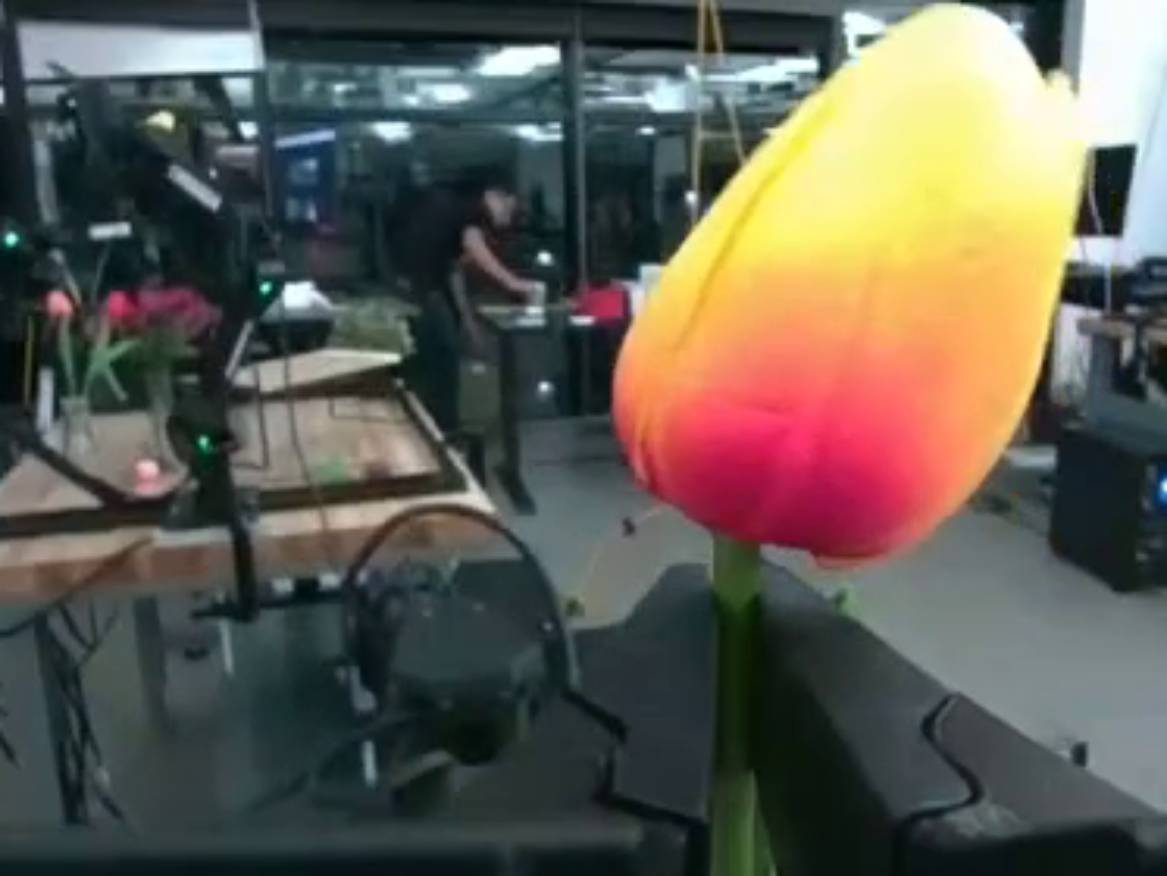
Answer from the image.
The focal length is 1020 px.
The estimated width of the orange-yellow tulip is 3.1 cm.
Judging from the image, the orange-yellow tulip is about 4.8 cm long.
